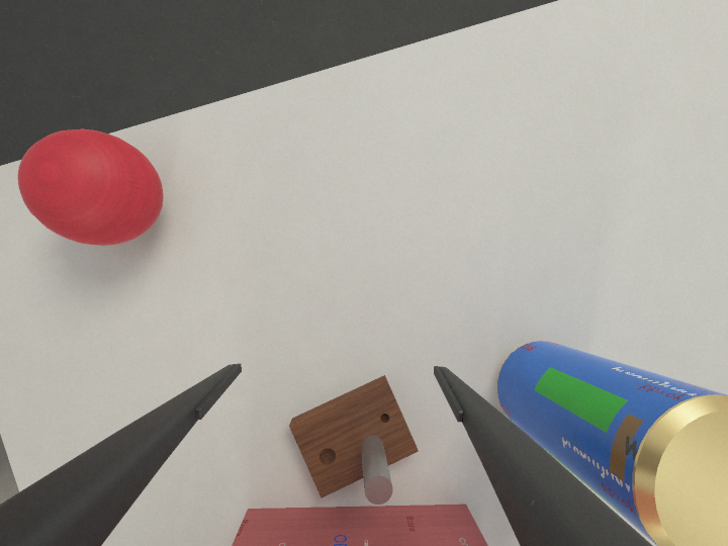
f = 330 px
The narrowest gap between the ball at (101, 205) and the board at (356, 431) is 15.5 centimeters.
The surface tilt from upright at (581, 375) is 0 deg.
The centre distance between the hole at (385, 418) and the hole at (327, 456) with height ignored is 4.6 centimeters.
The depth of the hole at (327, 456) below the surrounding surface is 0.6 centimeters.
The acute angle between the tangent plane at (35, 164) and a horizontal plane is 14 deg.
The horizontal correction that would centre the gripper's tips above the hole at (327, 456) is 7.8 centimeters.
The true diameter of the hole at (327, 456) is 1.1 centimeters.
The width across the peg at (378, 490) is 1.5 centimeters.
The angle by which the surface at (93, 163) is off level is 36 deg.
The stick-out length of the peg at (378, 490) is 4.7 centimeters.
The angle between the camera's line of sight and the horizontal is 87 deg.
